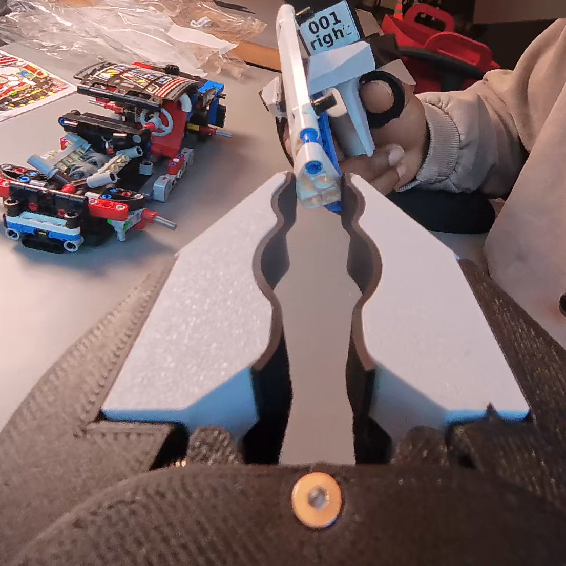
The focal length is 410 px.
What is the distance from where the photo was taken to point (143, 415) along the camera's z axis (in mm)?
70

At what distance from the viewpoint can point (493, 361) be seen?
0.236 ft

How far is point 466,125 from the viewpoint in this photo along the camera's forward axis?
329 mm

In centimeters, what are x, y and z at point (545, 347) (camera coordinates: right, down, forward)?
(4.8, 1.1, 7.3)

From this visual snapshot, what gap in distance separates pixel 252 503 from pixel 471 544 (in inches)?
1.00

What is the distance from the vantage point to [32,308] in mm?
224

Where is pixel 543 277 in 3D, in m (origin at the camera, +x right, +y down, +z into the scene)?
(0.170, -0.006, 0.256)

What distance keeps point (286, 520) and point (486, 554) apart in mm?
23

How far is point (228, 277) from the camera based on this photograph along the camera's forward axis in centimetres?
9.2

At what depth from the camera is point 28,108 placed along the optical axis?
14.85 inches

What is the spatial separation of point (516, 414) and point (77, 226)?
0.24 meters

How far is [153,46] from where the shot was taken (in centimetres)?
46.5

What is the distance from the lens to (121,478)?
63 mm

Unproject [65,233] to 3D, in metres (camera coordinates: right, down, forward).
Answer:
(-0.120, -0.031, 0.243)

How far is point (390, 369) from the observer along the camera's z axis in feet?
0.24
